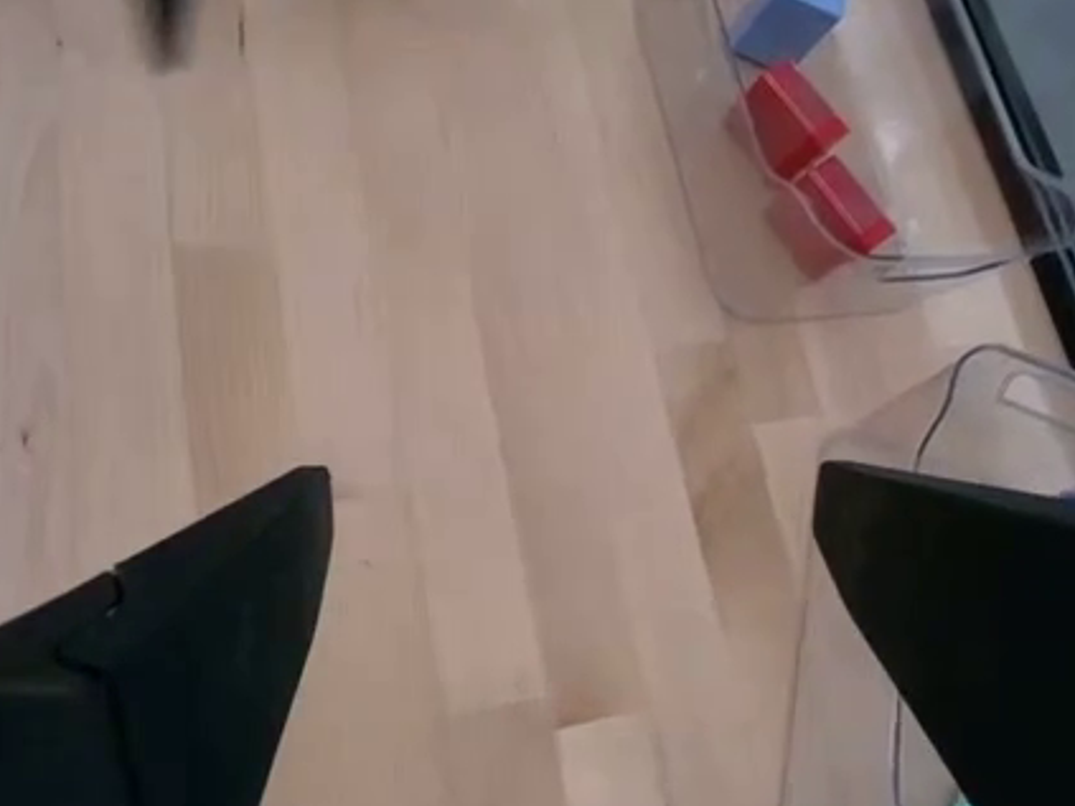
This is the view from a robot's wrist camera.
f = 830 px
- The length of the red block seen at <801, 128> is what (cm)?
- It's 5.9 cm long.
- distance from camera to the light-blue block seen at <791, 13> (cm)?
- Close to 48.2 cm.
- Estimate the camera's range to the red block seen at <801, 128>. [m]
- Estimated at 0.461 m.
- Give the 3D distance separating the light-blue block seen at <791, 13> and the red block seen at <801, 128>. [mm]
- Just about 77 mm.
